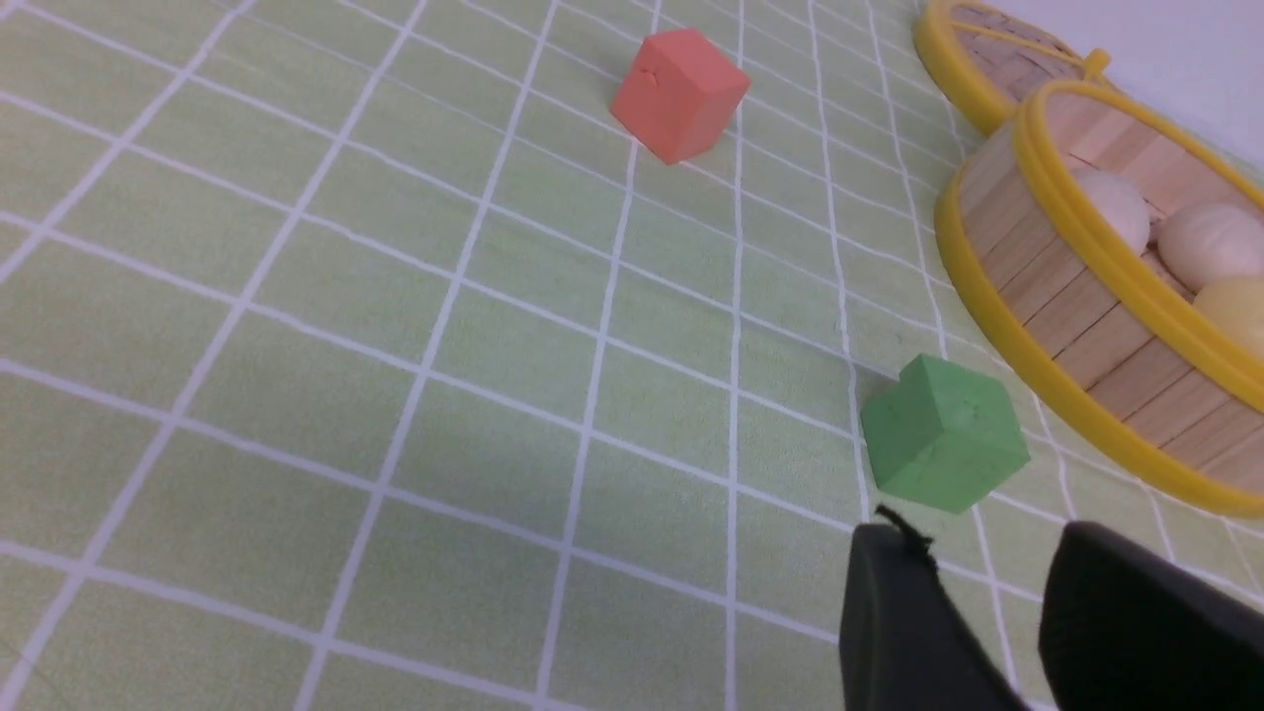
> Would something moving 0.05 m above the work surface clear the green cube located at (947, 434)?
yes
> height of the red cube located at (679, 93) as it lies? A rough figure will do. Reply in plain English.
It stands 0.04 m high.
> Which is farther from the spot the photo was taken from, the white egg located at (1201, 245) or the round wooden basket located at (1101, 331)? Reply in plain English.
The white egg.
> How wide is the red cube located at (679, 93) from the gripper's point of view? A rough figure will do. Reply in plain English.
Roughly 0.05 m.
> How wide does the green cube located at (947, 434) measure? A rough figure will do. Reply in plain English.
Just about 0.05 m.
